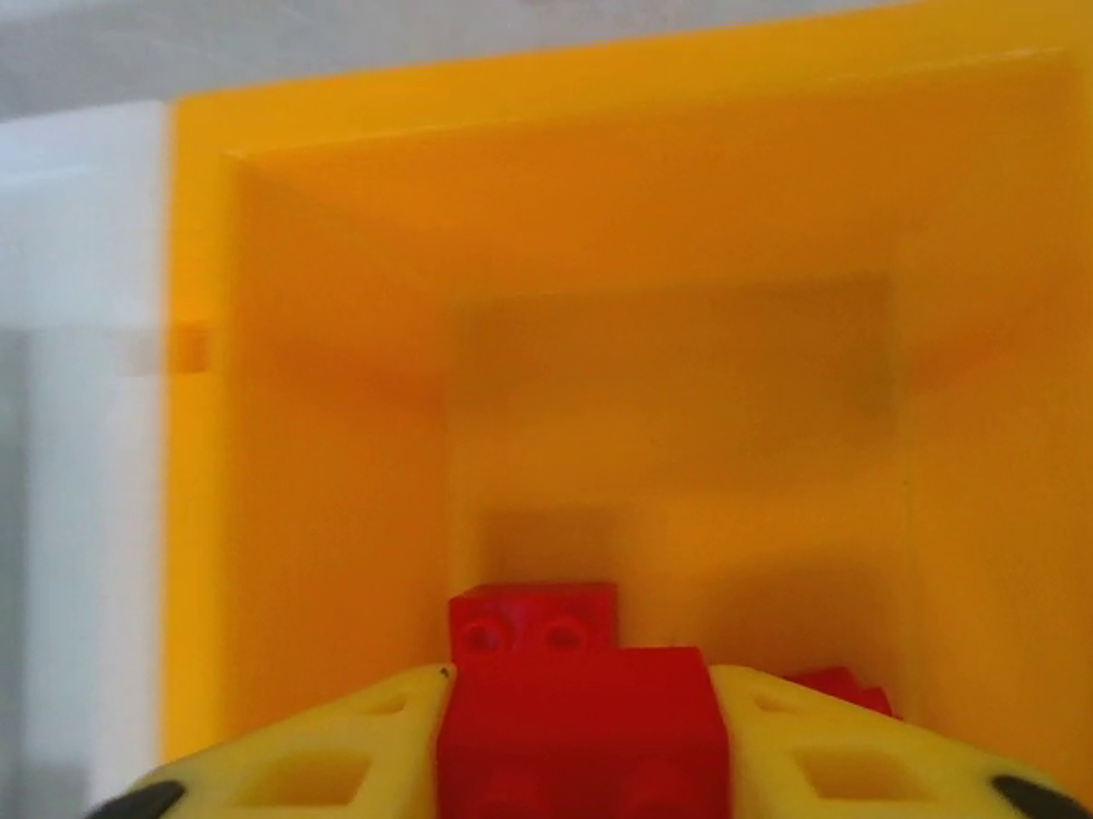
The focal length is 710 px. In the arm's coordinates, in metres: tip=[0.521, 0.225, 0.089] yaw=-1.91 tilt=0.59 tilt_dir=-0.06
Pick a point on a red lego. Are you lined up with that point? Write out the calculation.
Red lego: at (580, 727)
Going straight down, the gripper lands at: (583, 705)
Offset right in the image: about 0.003 m
Offset up in the image: about 0.002 m
Image right, in the arm's axes = (cos(yaw), sin(yaw)) = (cos(-1.91), sin(-1.91)) = (-0.333, -0.943)
Image up, in the arm's axes = (-sin(yaw), cos(yaw)) = (0.943, -0.333)
Move = offset right * image right + offset up * image up = 0.003 * (-0.333, -0.943) + 0.002 * (0.943, -0.333) = (0.001, -0.003) m
New position = tip + move = (0.521, 0.225) + (0.001, -0.003) = (0.522, 0.222) m
Length of the move = sqrt(0.001^2 + (-0.003)^2) = 0.003 m
Lined up (within 0.02 m)? 0.003 < 0.02, so yes
